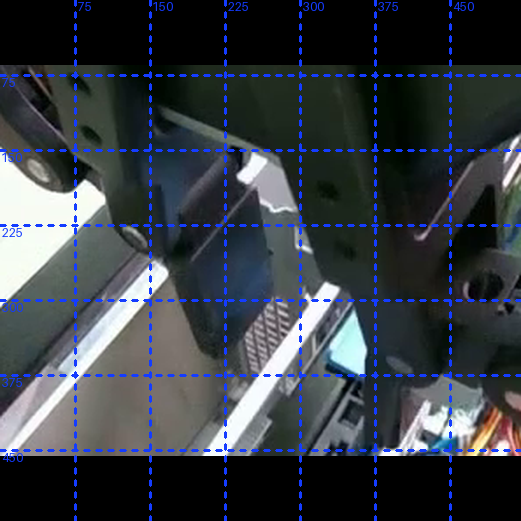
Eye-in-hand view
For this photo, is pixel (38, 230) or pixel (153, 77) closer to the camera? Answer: Pixel (153, 77)
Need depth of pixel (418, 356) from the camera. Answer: 11.2 centimetres
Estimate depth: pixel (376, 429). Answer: 14.1 centimetres
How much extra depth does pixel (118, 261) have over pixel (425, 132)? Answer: 11.7 centimetres
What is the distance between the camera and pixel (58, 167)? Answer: 12.4 centimetres
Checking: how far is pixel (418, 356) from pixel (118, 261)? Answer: 10.5 centimetres
